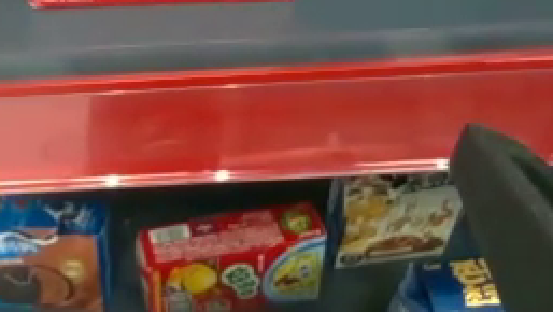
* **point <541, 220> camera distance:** 0.109 metres
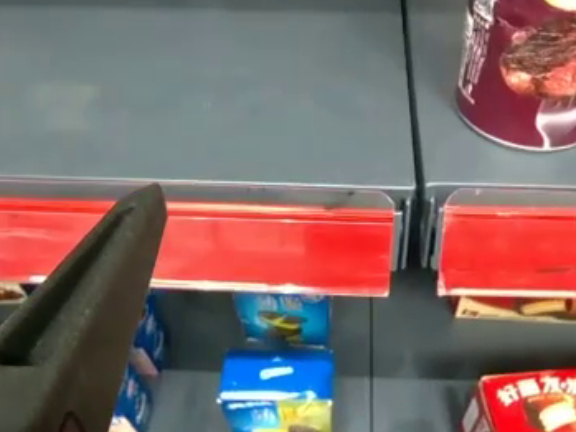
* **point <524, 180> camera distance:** 0.213 metres
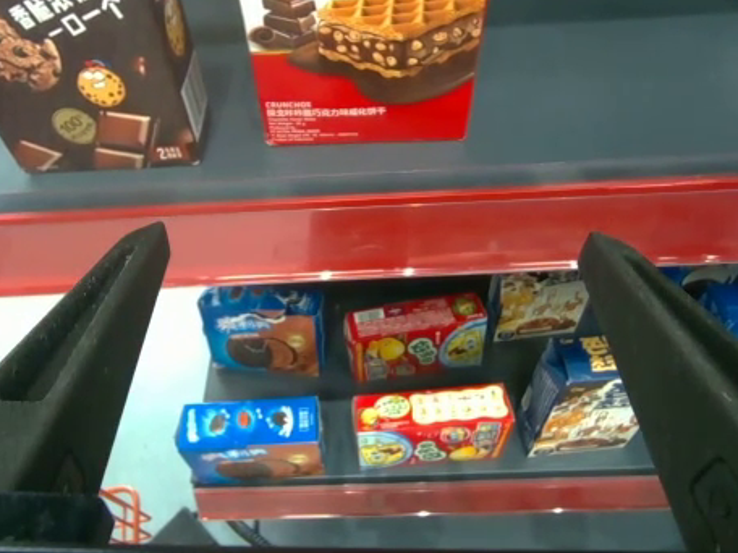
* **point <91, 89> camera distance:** 0.194 metres
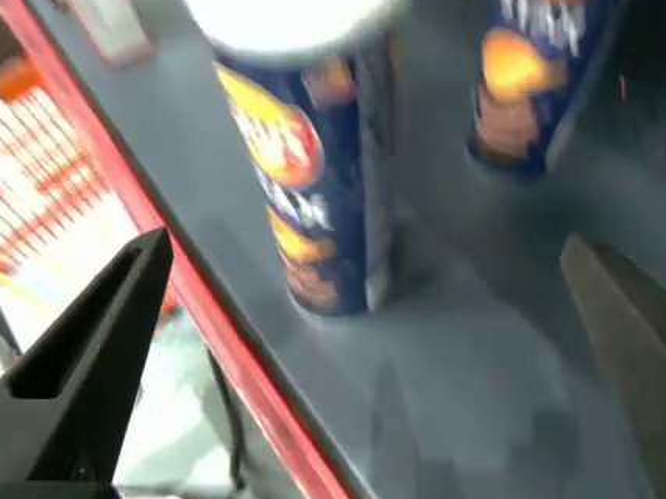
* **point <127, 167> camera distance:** 0.410 metres
